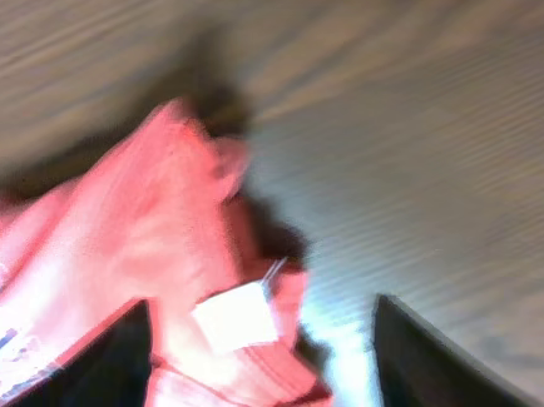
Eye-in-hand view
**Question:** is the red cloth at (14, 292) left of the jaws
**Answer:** yes

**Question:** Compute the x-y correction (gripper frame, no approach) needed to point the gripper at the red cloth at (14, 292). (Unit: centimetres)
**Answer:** left 13.2 centimetres; down 7.4 centimetres

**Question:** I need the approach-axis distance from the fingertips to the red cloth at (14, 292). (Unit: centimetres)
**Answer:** ~9.9 centimetres

